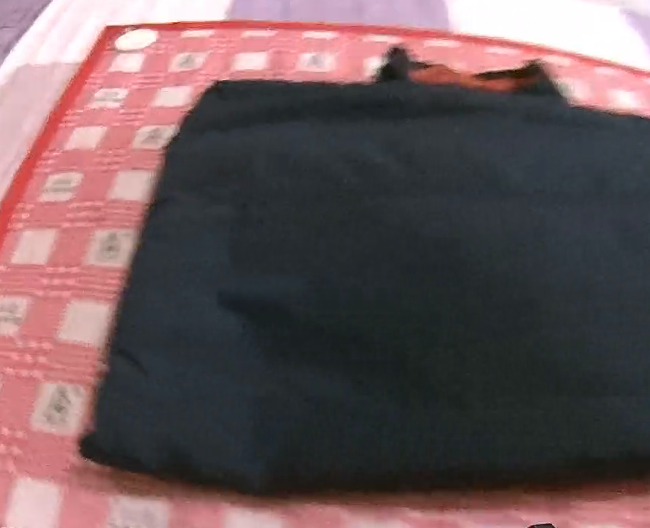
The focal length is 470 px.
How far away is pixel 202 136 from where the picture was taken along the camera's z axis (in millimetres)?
417

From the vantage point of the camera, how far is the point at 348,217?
13.81 inches

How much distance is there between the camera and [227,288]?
0.324 metres

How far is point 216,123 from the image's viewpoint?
42.8 centimetres

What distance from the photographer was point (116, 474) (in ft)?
0.920

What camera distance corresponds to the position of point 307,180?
1.221 feet

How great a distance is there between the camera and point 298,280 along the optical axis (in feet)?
1.065

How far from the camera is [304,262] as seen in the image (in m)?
0.332

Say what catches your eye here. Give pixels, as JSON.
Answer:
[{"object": "red checked mat", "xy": [34, 304]}, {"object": "folded navy garment", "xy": [469, 290]}]
